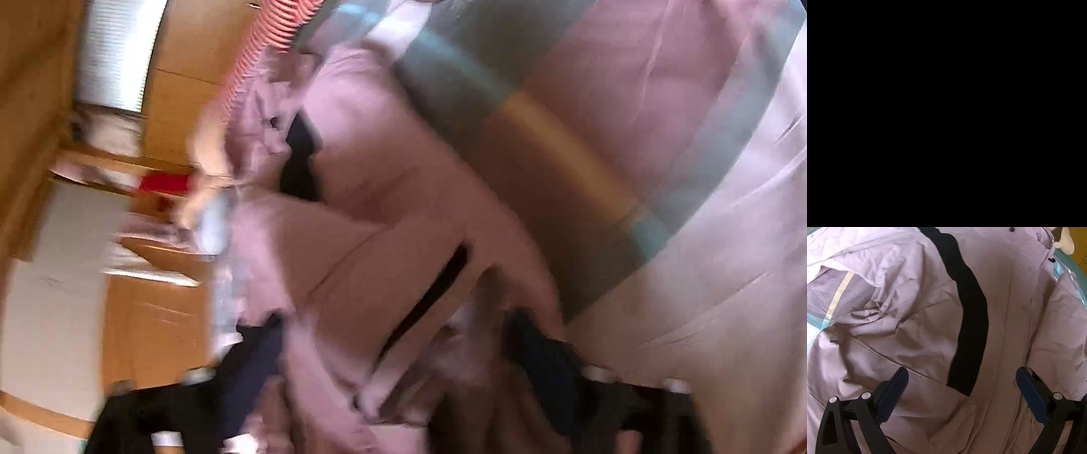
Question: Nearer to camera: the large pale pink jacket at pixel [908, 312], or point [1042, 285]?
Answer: The large pale pink jacket at pixel [908, 312]

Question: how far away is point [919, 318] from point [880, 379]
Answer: 3.3 inches

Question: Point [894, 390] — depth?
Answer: 3.5 inches

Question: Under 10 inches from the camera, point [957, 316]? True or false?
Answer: True

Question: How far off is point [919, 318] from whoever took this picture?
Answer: 6.3 inches

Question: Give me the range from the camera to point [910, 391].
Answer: 5.0 inches

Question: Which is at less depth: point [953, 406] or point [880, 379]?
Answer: Point [880, 379]

